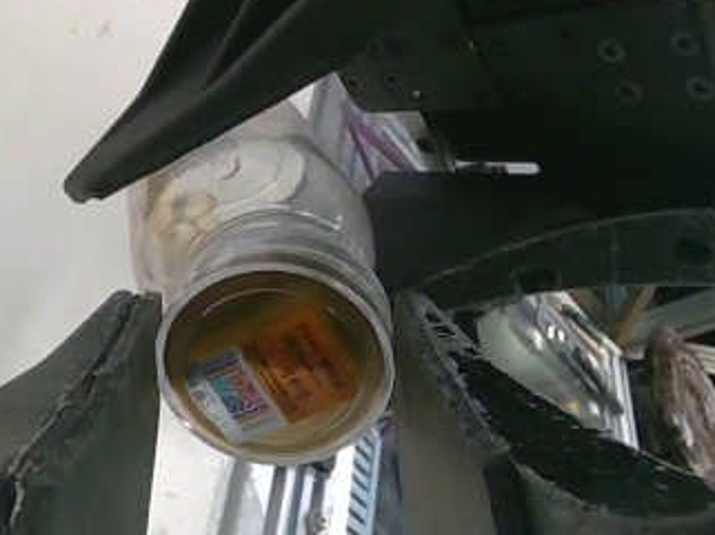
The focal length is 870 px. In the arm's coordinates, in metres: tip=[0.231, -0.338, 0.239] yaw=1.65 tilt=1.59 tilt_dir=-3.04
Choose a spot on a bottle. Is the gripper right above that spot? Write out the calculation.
Bottle: pixel (249, 231)
Where the gripper would land: (279, 311)
Offset right in the image ≈ -0.010 m
Offset up in the image ≈ 0.011 m
Image right, in the arm's axes = (cos(yaw), sin(yaw)) = (cos(1.65), sin(1.65)) = (-0.079, 0.997)
Image up, in the arm's axes = (-sin(yaw), cos(yaw)) = (-0.997, -0.079)
Move = offset right × image right + offset up × image up = -0.010 × (-0.079, 0.997) + 0.011 × (-0.997, -0.079) = (-0.010, -0.011) m
Target = tip + move = (0.231, -0.338) + (-0.010, -0.011) = (0.221, -0.349) m
Distance to move = √((-0.010)² + (-0.011)²) = 0.015 m
Lined up (within 0.02 m)? 0.015 < 0.02, so yes
